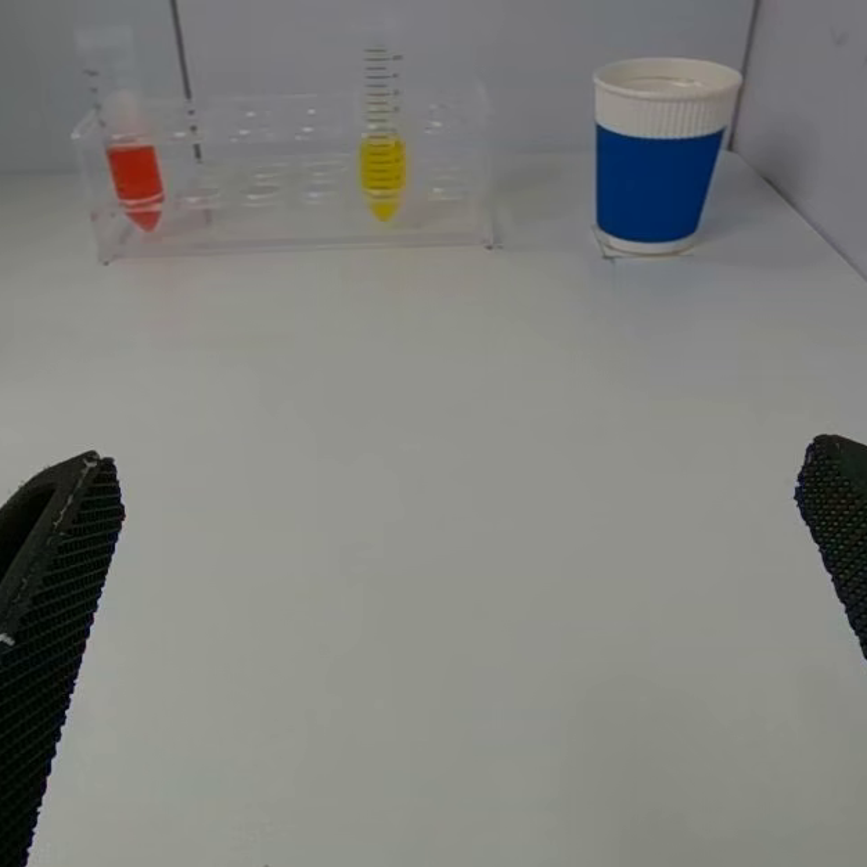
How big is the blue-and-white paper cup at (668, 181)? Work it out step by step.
True size ≈ 10.7 cm
Opposite edges: (668, 58), (668, 252)
Apparent size = 252 − 58 = 194 px
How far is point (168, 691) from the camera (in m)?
0.276
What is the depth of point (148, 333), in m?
0.464
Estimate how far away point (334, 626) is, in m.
0.295
